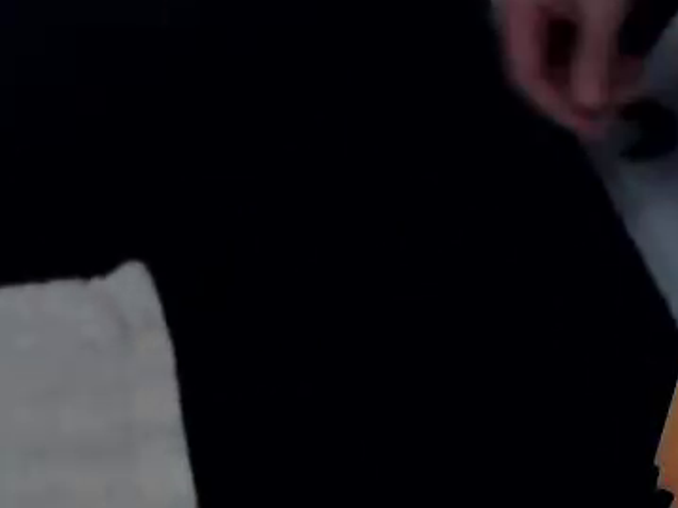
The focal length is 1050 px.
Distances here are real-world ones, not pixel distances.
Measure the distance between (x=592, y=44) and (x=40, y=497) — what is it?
361 mm

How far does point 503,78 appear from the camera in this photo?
658 mm

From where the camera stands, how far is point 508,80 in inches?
25.90

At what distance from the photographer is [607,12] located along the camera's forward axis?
1.706 ft

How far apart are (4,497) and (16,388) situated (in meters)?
0.060

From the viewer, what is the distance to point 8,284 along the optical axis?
1.501ft

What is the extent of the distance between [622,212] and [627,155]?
0.220 feet

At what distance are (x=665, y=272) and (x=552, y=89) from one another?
0.418 feet

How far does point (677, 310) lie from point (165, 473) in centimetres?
25.4

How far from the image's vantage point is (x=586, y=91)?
1.781 feet

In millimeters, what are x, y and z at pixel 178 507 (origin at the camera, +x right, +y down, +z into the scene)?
(-54, 88, 349)

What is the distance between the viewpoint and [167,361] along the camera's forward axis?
413mm

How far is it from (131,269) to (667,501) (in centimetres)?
25.5

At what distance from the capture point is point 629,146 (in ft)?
1.996

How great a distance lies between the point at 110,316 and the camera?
1.428 ft

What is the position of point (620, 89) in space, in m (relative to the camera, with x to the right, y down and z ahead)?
(0.157, -0.090, 0.555)

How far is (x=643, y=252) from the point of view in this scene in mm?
516

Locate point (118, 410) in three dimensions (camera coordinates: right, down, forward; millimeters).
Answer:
(-83, 60, 387)
